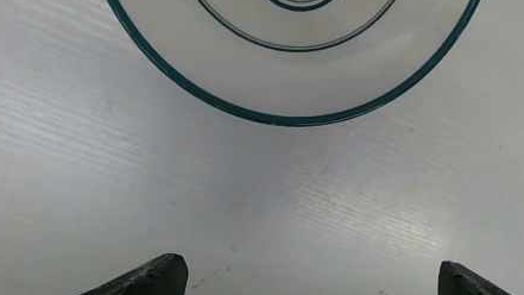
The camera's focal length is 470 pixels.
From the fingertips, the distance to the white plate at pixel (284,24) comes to 14 centimeters.
